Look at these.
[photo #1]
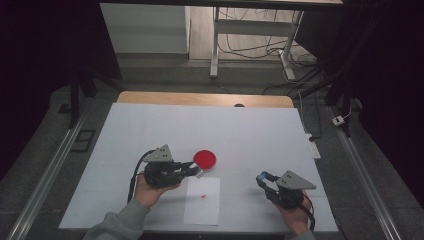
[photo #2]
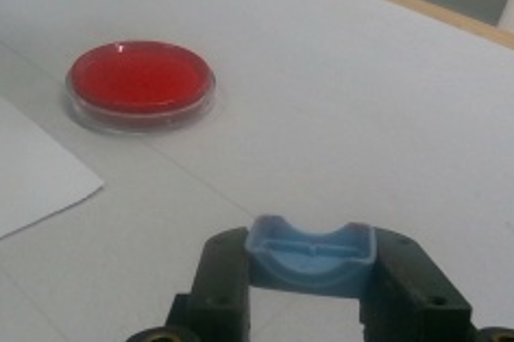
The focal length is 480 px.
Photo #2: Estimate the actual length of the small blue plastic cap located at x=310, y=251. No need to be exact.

2 cm

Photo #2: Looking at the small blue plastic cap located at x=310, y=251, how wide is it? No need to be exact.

1 cm

